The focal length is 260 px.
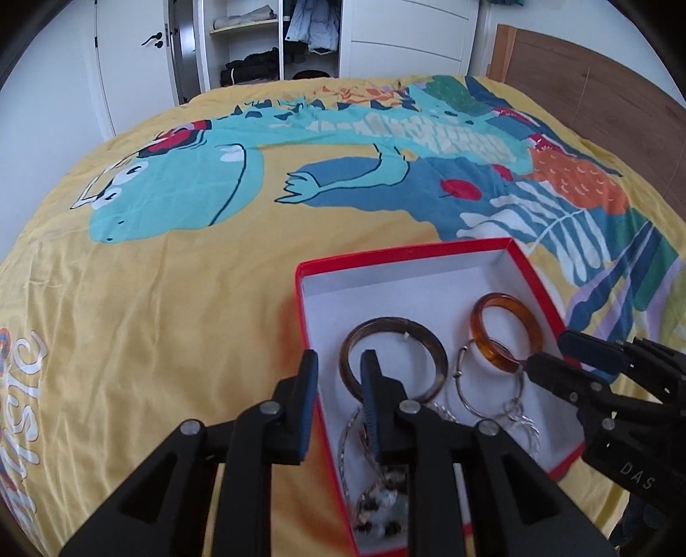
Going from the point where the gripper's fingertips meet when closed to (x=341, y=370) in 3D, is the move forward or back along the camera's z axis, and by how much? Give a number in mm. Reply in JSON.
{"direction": "forward", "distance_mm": 37}

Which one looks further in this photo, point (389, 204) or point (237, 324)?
point (389, 204)

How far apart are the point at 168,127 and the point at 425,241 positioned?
758 millimetres

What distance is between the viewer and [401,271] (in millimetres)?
210

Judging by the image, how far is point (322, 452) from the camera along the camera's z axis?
14.4cm

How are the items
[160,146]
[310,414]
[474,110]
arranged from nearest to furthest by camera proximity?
1. [310,414]
2. [160,146]
3. [474,110]

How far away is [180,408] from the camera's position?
0.505 ft

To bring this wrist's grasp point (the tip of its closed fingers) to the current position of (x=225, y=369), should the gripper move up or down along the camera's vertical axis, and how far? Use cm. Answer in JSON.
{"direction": "down", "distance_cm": 2.4}

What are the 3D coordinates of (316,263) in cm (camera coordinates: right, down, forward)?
(-1.6, -1.8, 18.3)

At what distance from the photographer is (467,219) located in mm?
277

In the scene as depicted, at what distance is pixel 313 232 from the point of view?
0.831 feet

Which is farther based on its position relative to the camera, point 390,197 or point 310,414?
point 390,197

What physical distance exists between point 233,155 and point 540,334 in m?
0.470

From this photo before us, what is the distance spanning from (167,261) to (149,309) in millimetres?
55

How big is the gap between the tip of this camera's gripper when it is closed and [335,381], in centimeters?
5.1

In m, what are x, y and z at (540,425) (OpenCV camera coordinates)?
(0.164, 0.112, 0.146)

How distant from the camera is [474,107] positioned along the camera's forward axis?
56.7 cm

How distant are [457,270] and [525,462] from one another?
199 millimetres

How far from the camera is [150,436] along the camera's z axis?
0.449ft

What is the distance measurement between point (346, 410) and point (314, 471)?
0.154 ft

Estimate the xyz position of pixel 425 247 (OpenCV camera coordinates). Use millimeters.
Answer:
(67, -33, 198)

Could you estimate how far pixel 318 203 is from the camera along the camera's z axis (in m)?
0.282

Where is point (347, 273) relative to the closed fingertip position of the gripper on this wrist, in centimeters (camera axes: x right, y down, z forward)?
(0.6, -4.7, 6.7)

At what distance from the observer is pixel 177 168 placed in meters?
0.349

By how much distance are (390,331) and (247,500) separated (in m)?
0.164

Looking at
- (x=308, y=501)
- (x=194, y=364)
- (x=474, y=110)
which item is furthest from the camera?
(x=474, y=110)

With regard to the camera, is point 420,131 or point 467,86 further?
point 467,86
